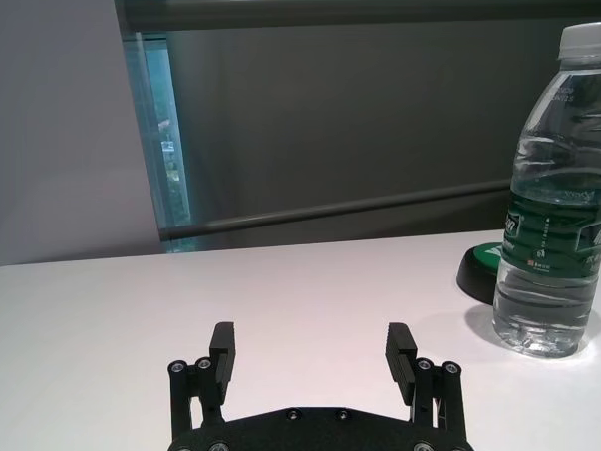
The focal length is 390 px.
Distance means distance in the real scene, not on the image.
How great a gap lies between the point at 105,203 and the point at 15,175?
10.6 centimetres

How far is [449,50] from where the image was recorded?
0.905m

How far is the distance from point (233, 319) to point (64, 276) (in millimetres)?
245

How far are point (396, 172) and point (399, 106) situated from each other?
159 millimetres

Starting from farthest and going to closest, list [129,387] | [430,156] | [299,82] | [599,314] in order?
[430,156], [299,82], [599,314], [129,387]

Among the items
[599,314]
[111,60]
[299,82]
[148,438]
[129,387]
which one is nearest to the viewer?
[148,438]

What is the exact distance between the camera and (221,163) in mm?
896

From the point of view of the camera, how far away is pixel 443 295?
381 mm

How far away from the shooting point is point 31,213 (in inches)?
19.07

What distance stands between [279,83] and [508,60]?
1.823 feet

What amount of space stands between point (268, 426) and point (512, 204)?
25.8cm

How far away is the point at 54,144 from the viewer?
18.17 inches

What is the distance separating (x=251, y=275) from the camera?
1.437 feet

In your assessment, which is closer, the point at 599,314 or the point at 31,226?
the point at 599,314

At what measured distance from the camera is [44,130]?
45.4 centimetres

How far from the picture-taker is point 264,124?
0.883m

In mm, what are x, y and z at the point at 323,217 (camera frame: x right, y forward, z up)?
(45, 782, 17)

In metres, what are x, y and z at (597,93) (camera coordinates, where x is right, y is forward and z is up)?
(0.177, 0.236, 0.079)

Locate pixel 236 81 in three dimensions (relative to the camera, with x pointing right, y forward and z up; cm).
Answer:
(-13.8, 83.9, 31.1)

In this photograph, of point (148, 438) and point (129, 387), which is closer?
point (148, 438)

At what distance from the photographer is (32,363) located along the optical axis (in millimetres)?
312

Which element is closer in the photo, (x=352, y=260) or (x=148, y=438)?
(x=148, y=438)

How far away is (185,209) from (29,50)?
528 millimetres
